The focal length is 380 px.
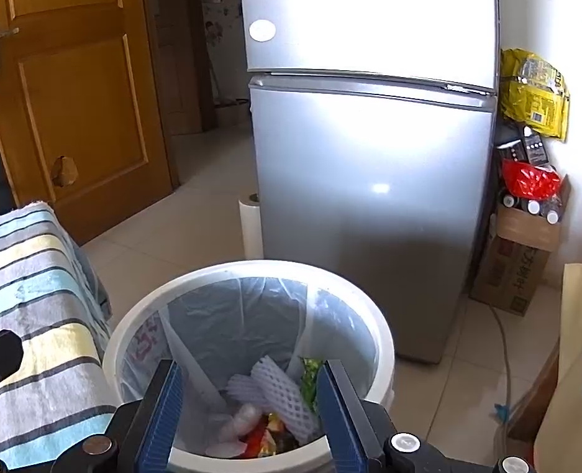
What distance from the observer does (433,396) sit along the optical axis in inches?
30.25

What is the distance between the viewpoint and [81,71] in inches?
48.95

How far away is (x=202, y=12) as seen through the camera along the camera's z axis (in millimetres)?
2770

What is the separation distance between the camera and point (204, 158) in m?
2.342

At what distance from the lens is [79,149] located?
132.7cm

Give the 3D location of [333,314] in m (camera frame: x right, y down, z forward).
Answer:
(0.043, 0.077, 0.376)

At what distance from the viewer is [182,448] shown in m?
0.335

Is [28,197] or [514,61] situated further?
[28,197]

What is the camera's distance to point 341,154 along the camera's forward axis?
70.7 centimetres

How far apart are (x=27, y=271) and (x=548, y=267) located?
1369 millimetres

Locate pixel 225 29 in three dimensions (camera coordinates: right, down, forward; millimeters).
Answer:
(-555, -1949, 3171)

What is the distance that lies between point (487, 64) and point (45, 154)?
1405 mm

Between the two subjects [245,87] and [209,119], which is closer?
[209,119]

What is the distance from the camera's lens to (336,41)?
61.8 cm

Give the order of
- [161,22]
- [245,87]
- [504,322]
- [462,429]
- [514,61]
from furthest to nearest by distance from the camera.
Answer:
1. [245,87]
2. [161,22]
3. [504,322]
4. [514,61]
5. [462,429]

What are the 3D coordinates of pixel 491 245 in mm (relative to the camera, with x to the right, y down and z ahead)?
(552, 11, 952)

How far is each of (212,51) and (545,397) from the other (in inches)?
132.29

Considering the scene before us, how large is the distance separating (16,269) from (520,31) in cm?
116.0

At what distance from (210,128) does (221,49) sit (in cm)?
81.6

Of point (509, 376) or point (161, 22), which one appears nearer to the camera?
point (509, 376)

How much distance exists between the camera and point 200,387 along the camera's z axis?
41.1 cm

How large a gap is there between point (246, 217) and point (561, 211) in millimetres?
877

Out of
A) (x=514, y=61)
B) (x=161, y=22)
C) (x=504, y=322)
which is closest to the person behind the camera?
(x=514, y=61)
